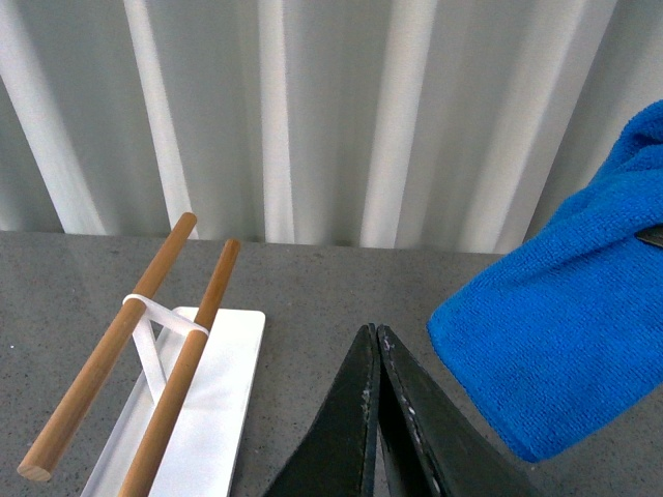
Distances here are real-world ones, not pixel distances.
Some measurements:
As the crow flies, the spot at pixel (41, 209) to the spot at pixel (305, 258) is 16.1in.
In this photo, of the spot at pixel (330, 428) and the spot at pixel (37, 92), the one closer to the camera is the spot at pixel (330, 428).
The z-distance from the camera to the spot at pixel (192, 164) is 21.1in.
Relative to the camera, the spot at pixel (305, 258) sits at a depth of 23.5in.
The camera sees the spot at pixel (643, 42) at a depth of 18.5in.
